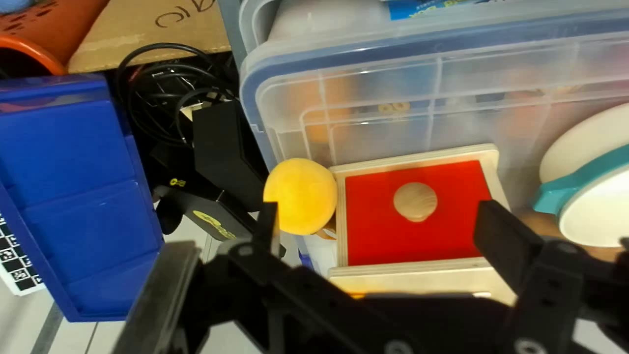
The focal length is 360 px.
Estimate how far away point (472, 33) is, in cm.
23.8
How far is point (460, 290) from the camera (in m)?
0.267
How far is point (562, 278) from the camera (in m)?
0.094
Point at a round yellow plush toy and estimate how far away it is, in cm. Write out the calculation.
Pixel: (300, 186)
Edge pixels: (291, 233), (309, 160)
Span in pixels = sqrt((309 - 291)**2 + (233 - 160)**2) = 75 px
Real span ~ 6.3 cm
Distance = focal length * real span / span in pixels = 360 * 6.3 / 75 = 30.2 cm
